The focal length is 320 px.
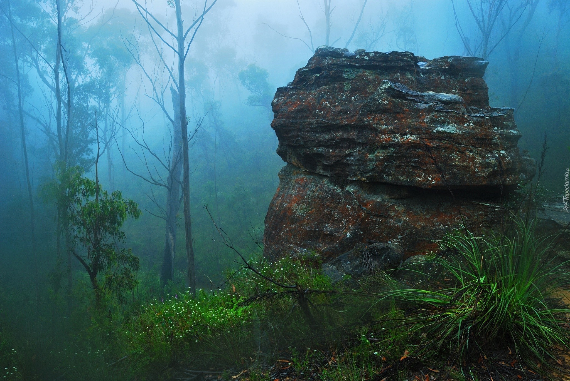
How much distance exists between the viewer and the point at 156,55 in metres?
26.1

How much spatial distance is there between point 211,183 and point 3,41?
1541 centimetres

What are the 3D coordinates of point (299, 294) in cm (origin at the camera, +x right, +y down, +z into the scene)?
(12, 82, 251)

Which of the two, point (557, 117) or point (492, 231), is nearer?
point (492, 231)

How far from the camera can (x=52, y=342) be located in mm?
4176

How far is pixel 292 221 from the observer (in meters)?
5.59

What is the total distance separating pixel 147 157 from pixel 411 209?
35.7 metres

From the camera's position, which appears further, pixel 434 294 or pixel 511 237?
pixel 511 237

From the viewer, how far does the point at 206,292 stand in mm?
5867

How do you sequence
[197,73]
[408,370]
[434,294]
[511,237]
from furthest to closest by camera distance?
[197,73]
[511,237]
[434,294]
[408,370]

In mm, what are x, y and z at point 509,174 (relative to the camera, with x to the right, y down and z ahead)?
(3355, -233, 4766)

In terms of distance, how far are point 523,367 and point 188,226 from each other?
993 cm

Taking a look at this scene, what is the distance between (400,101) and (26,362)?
6.04 meters

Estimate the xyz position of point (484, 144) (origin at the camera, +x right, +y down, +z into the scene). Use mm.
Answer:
(2999, -697, 4781)

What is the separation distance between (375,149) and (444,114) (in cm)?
121

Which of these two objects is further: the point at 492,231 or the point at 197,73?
the point at 197,73

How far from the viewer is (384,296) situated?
2.81 meters

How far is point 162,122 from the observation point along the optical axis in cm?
6091

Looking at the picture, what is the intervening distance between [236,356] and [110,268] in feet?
17.5

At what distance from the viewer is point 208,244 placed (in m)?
18.7

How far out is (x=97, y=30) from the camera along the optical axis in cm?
2652

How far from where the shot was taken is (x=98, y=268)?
272 inches

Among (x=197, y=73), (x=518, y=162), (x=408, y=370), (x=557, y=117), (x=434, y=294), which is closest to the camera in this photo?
(x=408, y=370)
